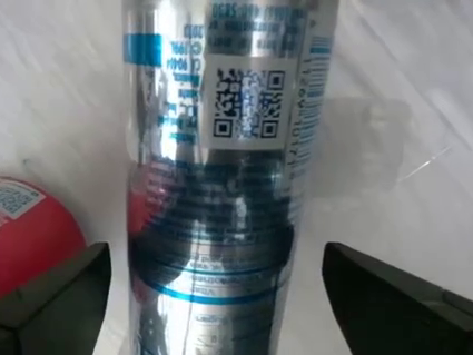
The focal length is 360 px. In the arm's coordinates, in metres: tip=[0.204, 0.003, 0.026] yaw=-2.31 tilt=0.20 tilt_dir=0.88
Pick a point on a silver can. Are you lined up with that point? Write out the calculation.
Silver can: pixel (212, 211)
Spot straight below the gripper: (221, 261)
Gap right in the picture ≈ 0.000 m
Gap up in the picture ≈ 0.023 m
Picture right, in the arm's axes = (cos(yaw), sin(yaw)) = (cos(-2.31), sin(-2.31)) = (-0.674, -0.739)
Picture up, in the arm's axes = (-sin(yaw), cos(yaw)) = (0.739, -0.674)
Move = gap right · picture right + gap up · picture up = 0.000 · (-0.674, -0.739) + 0.023 · (0.739, -0.674) = (0.017, -0.016) m
New position = tip + move = (0.204, 0.003) + (0.017, -0.016) = (0.221, -0.013) m
Length of the move = √(0.017² + (-0.016)²) = 0.023 m
Lined up (within 0.02 m)? 0.023 ≥ 0.02, so no
